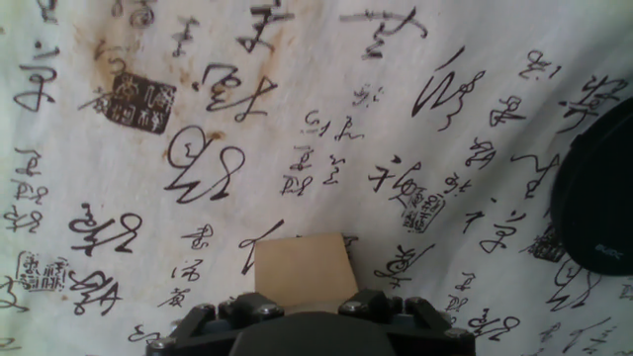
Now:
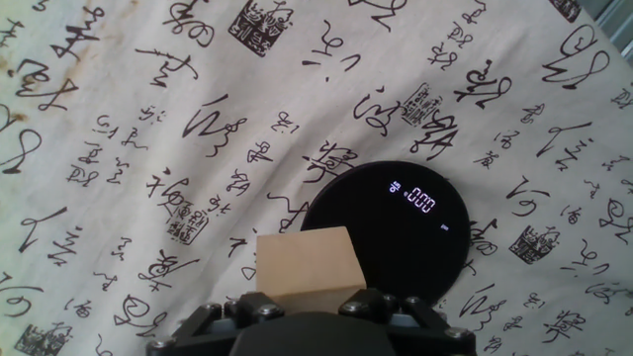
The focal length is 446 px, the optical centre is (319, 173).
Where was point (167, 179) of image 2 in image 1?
[397, 169]
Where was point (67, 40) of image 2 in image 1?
[255, 26]
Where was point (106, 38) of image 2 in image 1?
[302, 11]
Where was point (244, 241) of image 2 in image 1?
[481, 214]
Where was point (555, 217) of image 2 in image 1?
out of view
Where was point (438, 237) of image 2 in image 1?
out of view
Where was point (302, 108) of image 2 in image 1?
[563, 40]
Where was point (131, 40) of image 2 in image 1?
[332, 5]
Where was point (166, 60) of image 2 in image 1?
[382, 22]
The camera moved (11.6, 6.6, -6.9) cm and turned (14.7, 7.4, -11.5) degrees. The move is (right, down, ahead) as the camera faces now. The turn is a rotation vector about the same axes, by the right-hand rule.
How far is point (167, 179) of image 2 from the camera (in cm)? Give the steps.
In image 1: (397, 169)
Lens distortion: small
With the camera's turn undone = (397, 169) rotated by (-14.7, -7.4, 11.5) degrees = (328, 295)
Parallax in x = 328 − 167 = 161 px
Pixels from centre = 328 − 319 = 9 px
Depth = (focal length × move right − pixels from centre × move ahead) ÷ parallax = (446 × 11.6 − 9 × (-6.9)) ÷ 161 = (5173.6 − (-62.1)) ÷ 161 = 5235.7 ÷ 161 = 32.5 cm
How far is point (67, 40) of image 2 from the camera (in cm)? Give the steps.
In image 1: (255, 26)
Lens distortion: small
With the camera's turn undone = (255, 26) rotated by (-14.7, -7.4, 11.5) degrees = (219, 128)
Parallax in x = 219 − 67 = 152 px
Pixels from centre = 219 − 319 = -100 px
Depth = (focal length × move right − pixels from centre × move ahead) ÷ parallax = (446 × 11.6 − (-100) × (-6.9)) ÷ 152 = (5173.6 − 690) ÷ 152 = 4483.6 ÷ 152 = 29.5 cm
